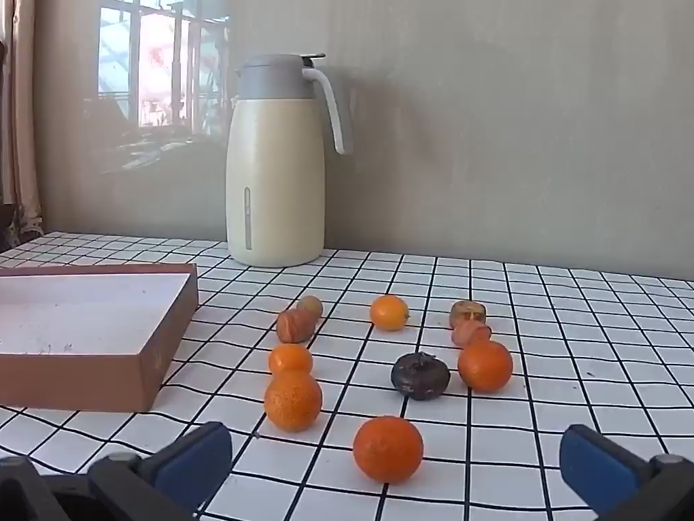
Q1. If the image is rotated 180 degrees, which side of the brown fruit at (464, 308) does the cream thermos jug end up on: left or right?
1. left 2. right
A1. 2

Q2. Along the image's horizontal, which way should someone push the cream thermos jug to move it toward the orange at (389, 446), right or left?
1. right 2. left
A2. 1

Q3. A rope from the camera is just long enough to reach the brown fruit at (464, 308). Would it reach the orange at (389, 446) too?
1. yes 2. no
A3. 1

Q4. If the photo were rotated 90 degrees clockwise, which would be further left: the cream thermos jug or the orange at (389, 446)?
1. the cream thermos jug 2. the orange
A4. 2

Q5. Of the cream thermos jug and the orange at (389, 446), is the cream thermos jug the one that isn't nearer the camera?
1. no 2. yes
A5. 2

